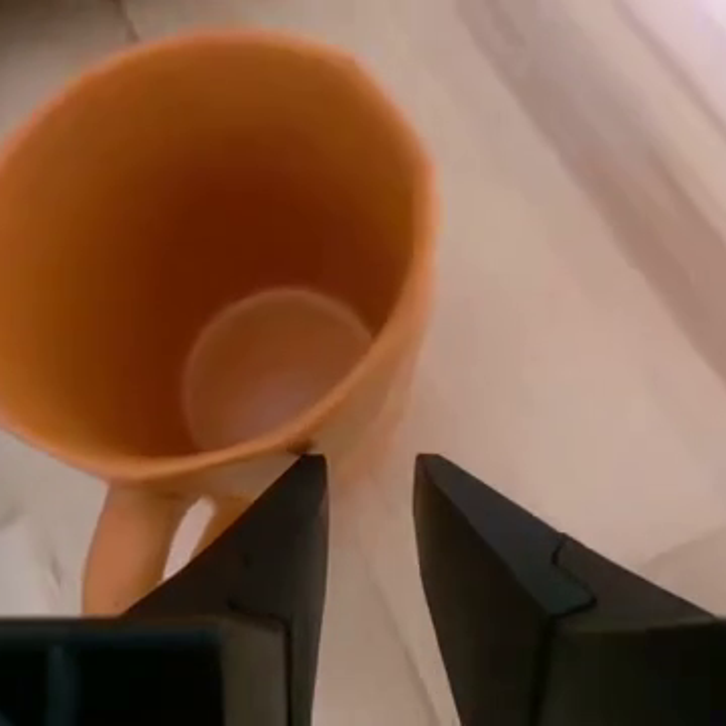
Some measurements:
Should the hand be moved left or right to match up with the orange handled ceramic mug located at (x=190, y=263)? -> left
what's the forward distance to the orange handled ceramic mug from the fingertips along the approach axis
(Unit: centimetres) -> 7.7
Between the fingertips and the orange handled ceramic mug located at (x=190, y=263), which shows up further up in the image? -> the orange handled ceramic mug located at (x=190, y=263)
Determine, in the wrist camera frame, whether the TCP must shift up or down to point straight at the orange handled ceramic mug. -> up
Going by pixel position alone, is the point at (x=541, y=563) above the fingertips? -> no
